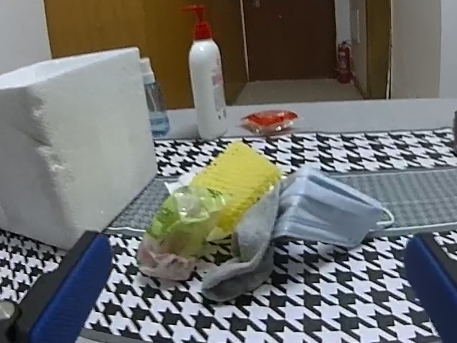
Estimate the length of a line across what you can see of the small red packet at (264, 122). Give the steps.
True size ≈ 8.6 cm
Endpoints: (241, 122), (294, 122)
Size in pixels = 294 - 241 = 53 px
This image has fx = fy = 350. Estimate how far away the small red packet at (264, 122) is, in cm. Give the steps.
Distance = focal length · true size / size in pixels = 350 · 8.6 / 53 = 56.8 cm
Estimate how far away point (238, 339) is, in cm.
20.1
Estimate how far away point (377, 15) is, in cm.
266.1
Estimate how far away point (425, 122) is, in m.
0.525
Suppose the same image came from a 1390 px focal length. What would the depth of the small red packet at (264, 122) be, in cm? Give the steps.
Distance = focal length · true size / size in pixels = 1390 · 8.6 / 53 = 225.5 cm
